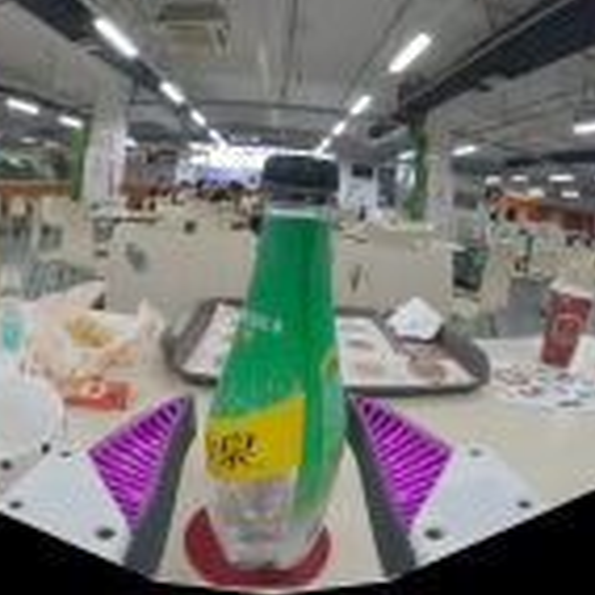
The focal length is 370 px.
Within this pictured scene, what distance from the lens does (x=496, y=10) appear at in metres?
2.594

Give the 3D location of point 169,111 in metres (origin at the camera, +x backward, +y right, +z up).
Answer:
(-6.347, -2.548, 3.713)

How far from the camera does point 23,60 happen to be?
3439 millimetres

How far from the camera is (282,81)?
5732 mm

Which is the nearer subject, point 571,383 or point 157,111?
point 571,383

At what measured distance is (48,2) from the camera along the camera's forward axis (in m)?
1.886

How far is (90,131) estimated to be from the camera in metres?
5.631

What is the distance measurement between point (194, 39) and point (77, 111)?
3.901m

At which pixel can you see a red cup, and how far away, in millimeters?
(563, 328), 450 millimeters

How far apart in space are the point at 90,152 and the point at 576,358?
23.693 feet

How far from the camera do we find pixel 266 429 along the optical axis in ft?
0.350

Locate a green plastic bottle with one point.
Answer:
(266,383)

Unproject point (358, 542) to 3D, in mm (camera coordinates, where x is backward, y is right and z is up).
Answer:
(-192, 41, -158)

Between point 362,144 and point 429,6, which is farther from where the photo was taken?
point 362,144

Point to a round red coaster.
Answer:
(261,576)

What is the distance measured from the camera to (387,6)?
10.185 ft

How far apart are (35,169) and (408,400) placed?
26.075 feet

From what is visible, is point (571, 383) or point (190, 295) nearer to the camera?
point (571, 383)

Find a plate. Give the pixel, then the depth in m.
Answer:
[408,362], 0.465 m

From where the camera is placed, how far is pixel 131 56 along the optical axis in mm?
3718

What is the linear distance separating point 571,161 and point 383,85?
432.0cm
